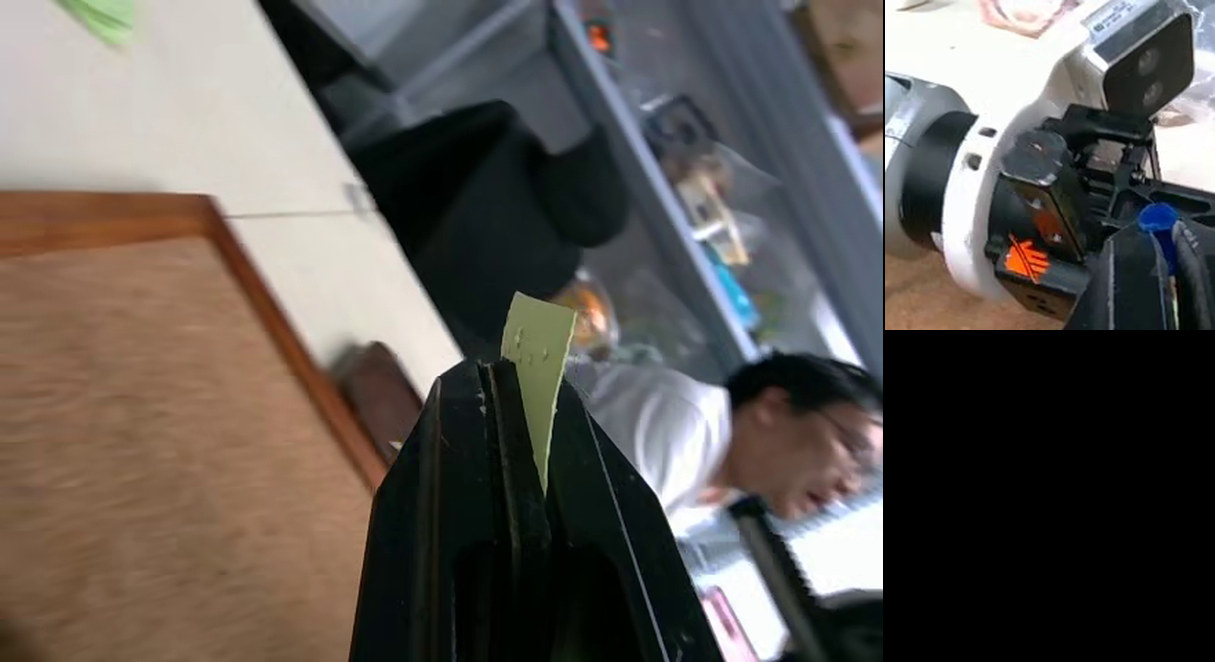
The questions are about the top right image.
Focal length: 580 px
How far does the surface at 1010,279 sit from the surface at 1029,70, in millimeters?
About 65 mm.

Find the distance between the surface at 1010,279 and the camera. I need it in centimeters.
About 16.7 cm.

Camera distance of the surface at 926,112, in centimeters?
About 19.8 cm.

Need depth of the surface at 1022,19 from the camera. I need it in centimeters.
About 68.0 cm.

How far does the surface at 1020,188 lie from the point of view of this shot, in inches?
About 5.8 in.

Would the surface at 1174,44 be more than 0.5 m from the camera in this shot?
No.

